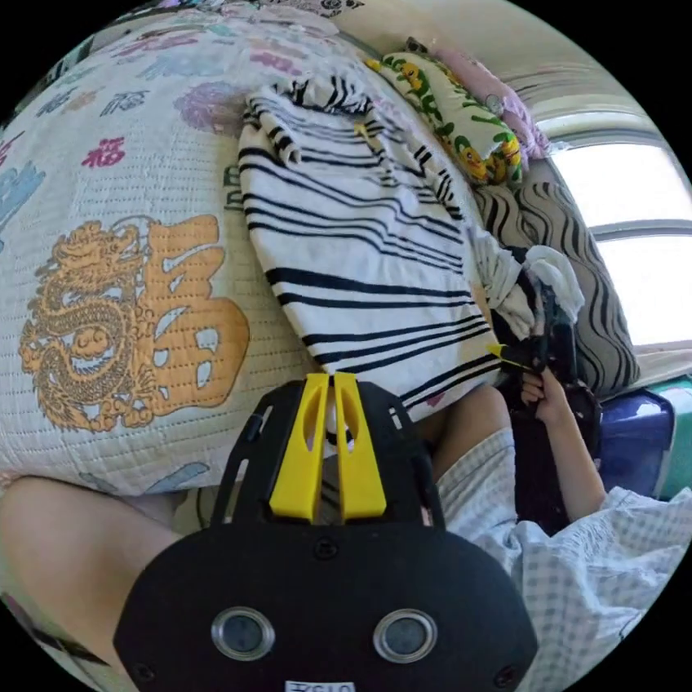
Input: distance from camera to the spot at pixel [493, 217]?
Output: 96.9 cm
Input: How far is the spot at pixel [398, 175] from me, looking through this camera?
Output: 39.6 cm
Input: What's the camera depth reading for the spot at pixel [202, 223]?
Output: 18.2 cm
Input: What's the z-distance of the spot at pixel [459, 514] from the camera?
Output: 29.6 cm
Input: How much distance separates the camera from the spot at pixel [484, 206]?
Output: 99.0 cm
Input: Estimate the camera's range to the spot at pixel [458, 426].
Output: 50.3 cm
